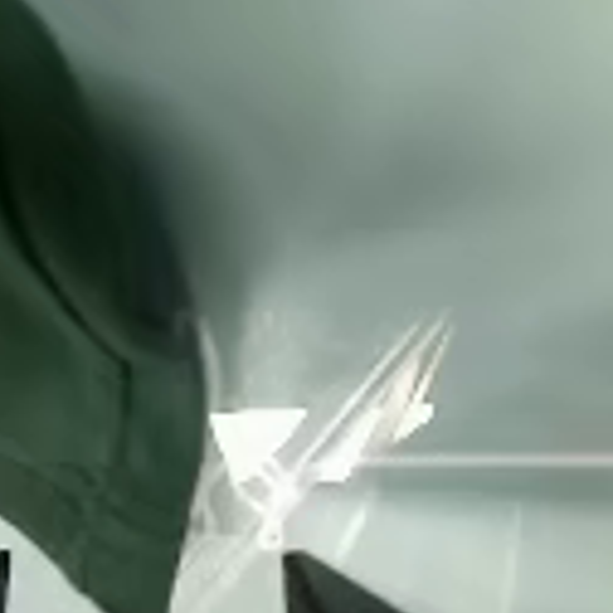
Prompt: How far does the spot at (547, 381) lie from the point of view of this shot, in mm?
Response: It's 145 mm away.

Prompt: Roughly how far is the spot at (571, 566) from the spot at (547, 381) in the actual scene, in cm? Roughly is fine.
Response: About 3 cm, straight-line.

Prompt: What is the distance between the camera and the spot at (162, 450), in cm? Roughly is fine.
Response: Approximately 19 cm.

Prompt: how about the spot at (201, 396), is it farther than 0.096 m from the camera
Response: Yes

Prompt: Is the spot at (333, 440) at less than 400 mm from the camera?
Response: Yes

